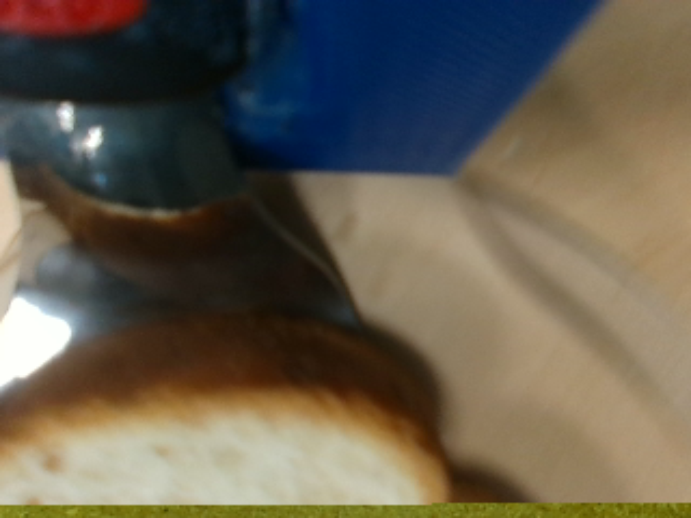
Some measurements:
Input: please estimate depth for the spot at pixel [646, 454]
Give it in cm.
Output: 12.4 cm.
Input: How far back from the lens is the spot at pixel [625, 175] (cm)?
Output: Estimated at 10.7 cm.
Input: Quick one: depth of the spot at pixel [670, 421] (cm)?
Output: That's 12.2 cm.
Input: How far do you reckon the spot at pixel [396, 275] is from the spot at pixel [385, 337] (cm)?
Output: It's about 1.1 cm.
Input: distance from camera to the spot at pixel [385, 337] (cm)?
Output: Estimated at 11.2 cm.
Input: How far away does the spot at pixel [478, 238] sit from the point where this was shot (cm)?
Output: Looks like 10.7 cm.
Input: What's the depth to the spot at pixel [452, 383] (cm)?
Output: The spot at pixel [452, 383] sits about 11.6 cm away.
